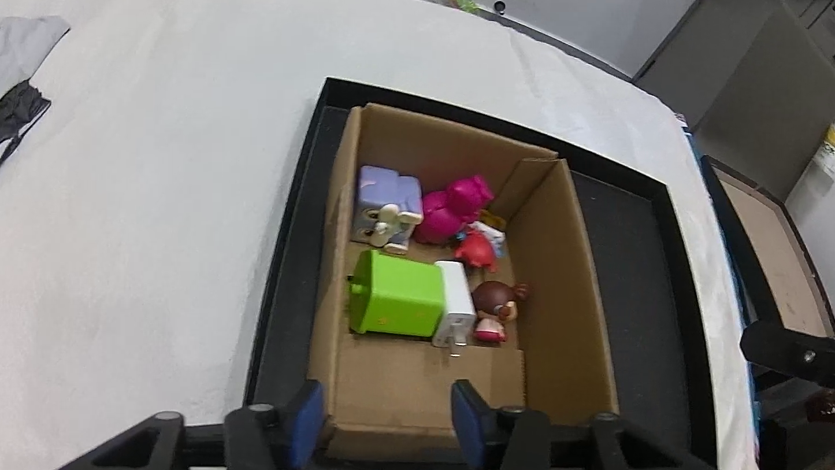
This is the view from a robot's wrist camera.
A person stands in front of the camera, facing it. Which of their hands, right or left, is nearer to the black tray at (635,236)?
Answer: left
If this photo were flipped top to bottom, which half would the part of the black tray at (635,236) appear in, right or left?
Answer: right
